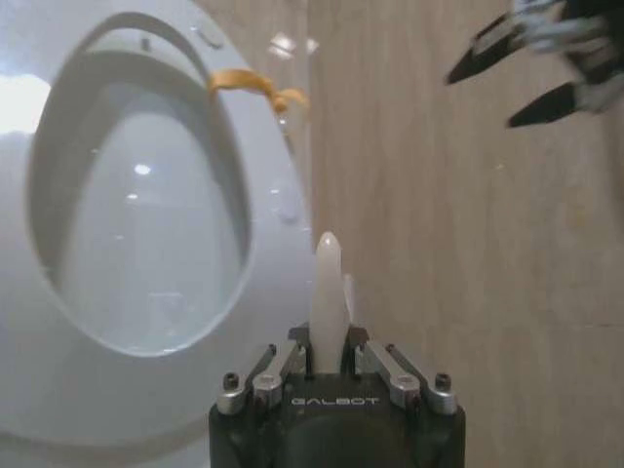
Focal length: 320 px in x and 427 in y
Where along the depth axis is the spot at pixel (123,438), counting from the camera? No need to be exact.
Around 0.30 metres.
Tell me the distance between the camera and the spot at pixel (287,170). No need to be exact.
0.41 metres, roughly.
Which of these two is further from the camera: the spot at pixel (138,277), the spot at pixel (559,368)?
That's the spot at pixel (559,368).
What's the camera depth reading for the spot at pixel (250,286)? No need to be exact.
I'd say 0.32 metres.
does the spot at pixel (618,315) exceed 0.3 metres in distance from the camera
yes
Need depth of the spot at pixel (139,93) from the camera. No need to be exact.
Maybe 0.41 metres.
Distance between the spot at pixel (287,170) and the spot at pixel (139,93) please
No need to be exact.
They're about 0.21 metres apart.
